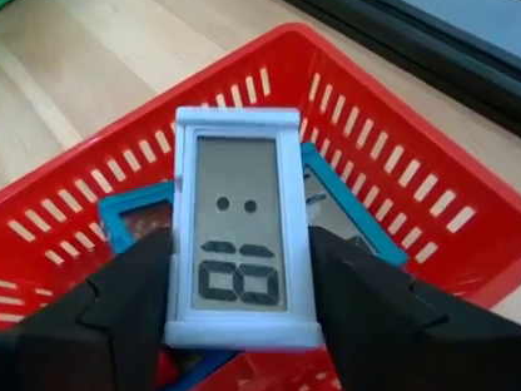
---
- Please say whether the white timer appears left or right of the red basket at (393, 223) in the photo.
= left
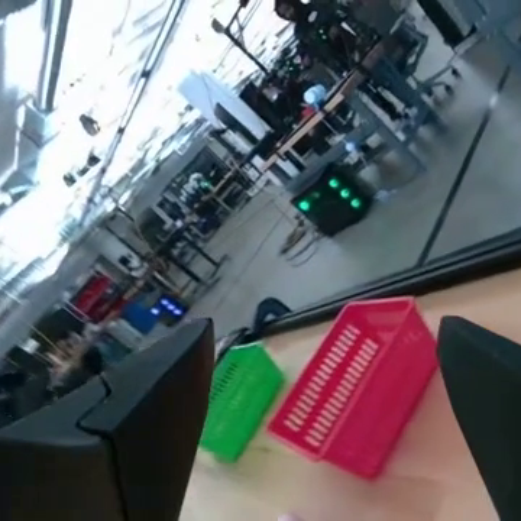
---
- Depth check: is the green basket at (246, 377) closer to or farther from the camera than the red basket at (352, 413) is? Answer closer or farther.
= farther
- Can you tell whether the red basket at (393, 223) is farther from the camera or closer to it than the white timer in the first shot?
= farther
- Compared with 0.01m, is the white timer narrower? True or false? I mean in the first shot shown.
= false
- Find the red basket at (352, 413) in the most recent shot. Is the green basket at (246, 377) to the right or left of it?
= left
